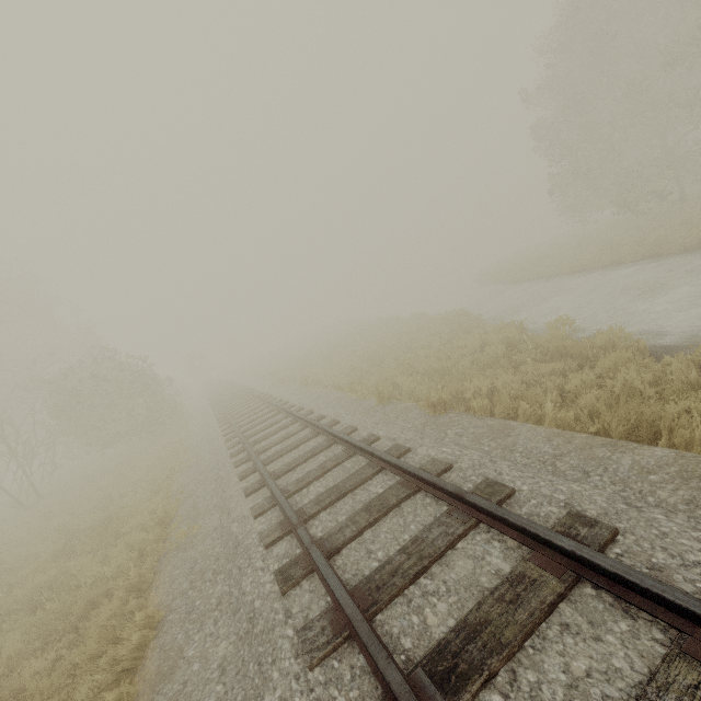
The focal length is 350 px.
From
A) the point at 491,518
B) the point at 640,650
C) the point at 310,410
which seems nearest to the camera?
the point at 640,650

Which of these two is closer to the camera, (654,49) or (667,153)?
(654,49)

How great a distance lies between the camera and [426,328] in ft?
56.9

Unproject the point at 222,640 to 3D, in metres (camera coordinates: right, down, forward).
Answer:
(-1.33, 3.01, 3.64)

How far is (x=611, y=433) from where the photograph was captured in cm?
452

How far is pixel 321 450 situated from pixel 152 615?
347 cm

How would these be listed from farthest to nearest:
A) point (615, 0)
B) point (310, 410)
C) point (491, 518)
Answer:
point (615, 0) > point (310, 410) > point (491, 518)

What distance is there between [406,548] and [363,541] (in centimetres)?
65

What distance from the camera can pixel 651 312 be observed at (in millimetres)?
9031

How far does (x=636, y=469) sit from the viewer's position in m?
3.53

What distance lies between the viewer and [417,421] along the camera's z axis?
6.87 meters

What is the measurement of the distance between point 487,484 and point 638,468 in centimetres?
145

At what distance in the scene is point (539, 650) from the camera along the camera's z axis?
227 centimetres

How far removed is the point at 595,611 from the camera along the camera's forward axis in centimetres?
234

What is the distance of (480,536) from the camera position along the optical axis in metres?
3.35

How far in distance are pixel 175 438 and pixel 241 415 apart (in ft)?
17.1

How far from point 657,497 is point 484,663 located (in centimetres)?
218

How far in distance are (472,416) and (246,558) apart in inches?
165

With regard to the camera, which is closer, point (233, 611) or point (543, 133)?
point (233, 611)

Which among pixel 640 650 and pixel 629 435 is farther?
pixel 629 435

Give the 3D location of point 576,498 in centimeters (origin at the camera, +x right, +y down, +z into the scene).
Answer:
(214, 140, 331)

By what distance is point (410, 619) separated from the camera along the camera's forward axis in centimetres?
284

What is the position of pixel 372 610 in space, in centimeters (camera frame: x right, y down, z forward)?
(19, 222, 299)
